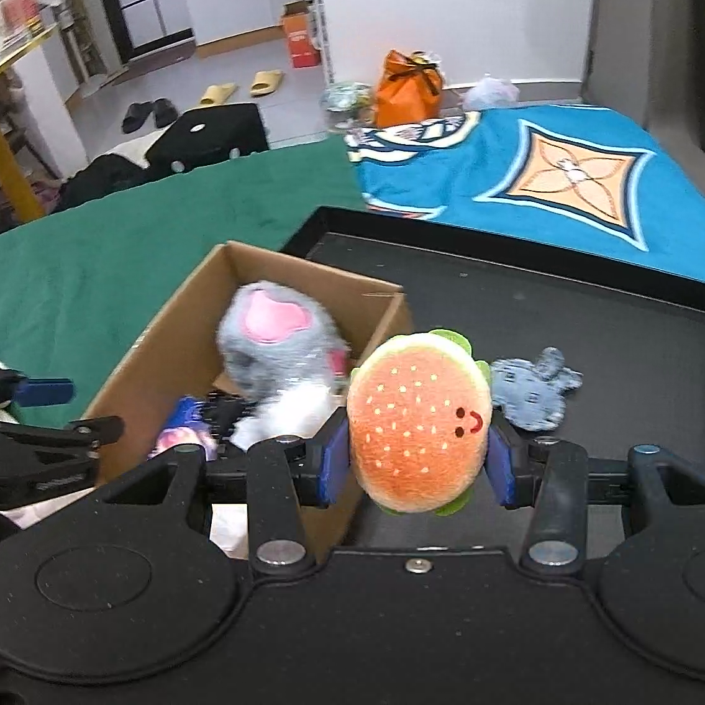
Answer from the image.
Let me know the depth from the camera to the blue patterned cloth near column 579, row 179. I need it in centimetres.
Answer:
49.8
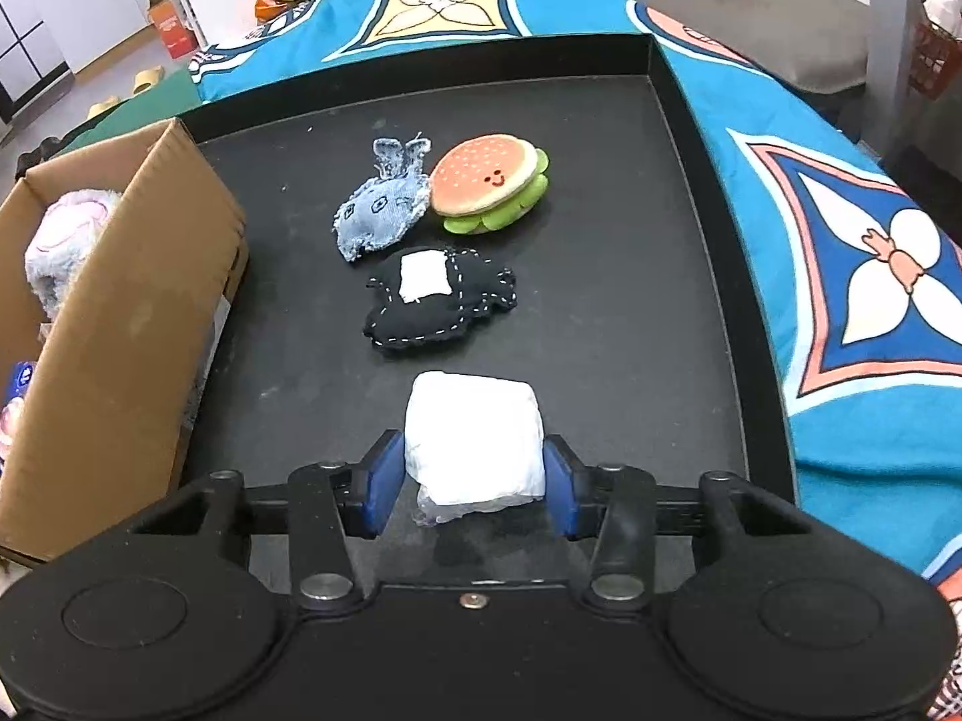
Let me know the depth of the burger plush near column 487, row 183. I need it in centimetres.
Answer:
22.2
